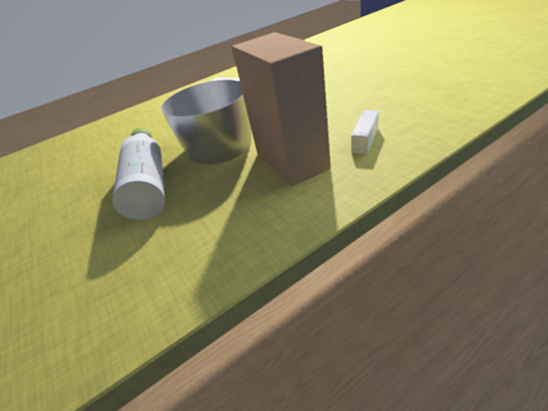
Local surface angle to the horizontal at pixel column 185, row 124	87°
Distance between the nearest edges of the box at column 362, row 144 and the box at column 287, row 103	1.5 inches
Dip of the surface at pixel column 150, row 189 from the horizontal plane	90°
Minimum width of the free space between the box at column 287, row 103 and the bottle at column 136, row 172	4.8 inches
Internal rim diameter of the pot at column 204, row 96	4.4 inches
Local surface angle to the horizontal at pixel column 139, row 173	23°
